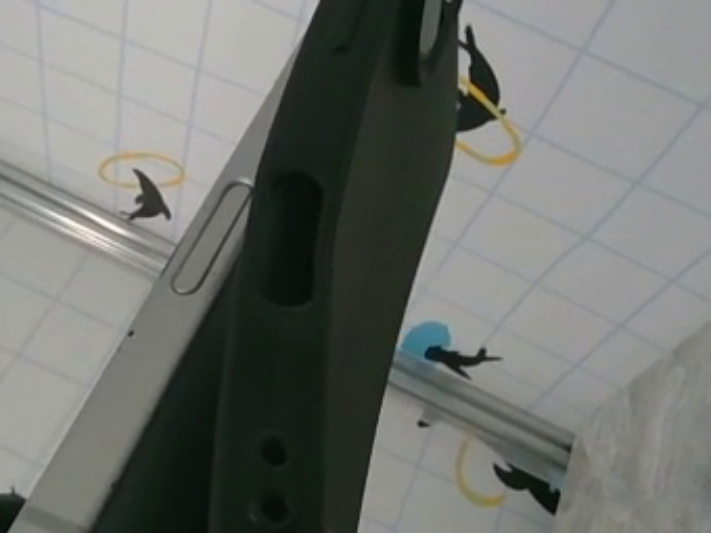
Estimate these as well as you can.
### In this photo, does the black soft rubber phone case seen at (320, 289) lie less than 4.2 cm from the point the shot was taken from? (Y/N)
N

### depth of the spot at pixel (57, 337)
[centimetres] Digits only.
79

### Please report the distance between the lens and the spot at pixel (180, 400). [centimetres] Digits only.
9

